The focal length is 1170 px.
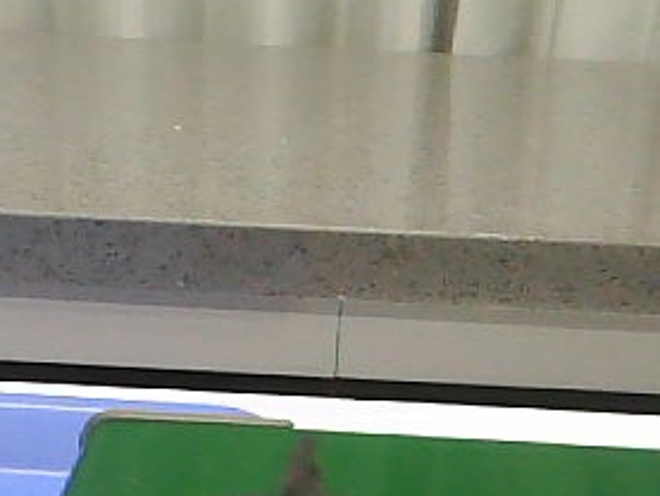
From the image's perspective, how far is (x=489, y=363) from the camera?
2.075 feet

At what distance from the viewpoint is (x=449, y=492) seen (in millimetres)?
406

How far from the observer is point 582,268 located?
606 millimetres

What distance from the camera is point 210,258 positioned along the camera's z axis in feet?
1.995

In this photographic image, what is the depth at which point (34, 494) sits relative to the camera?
0.509 meters

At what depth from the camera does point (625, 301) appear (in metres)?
0.613

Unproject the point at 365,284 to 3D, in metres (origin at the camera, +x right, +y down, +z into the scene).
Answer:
(0.019, 0.019, 0.613)

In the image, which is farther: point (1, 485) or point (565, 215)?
point (565, 215)

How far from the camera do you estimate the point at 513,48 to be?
1.211m

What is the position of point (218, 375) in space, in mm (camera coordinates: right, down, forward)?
(-62, 71, 642)

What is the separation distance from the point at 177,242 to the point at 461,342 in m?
0.161

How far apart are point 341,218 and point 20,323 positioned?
0.601ft

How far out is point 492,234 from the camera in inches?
23.78

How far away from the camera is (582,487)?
41.4 centimetres

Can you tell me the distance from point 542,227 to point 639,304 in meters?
0.064

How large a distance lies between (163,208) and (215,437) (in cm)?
21.5

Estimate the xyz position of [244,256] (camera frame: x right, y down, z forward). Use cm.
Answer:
(-4.5, 0.4, 60.7)

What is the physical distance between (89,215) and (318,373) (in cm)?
15.1

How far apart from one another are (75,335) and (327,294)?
5.52 inches
